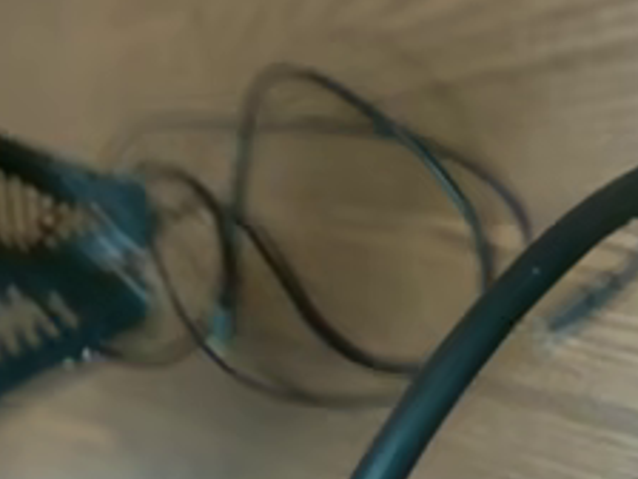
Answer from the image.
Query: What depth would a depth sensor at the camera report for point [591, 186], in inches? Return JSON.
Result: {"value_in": 16.1}
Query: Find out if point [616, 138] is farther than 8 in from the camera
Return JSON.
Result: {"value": true}
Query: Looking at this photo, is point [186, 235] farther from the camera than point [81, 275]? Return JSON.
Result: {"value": true}
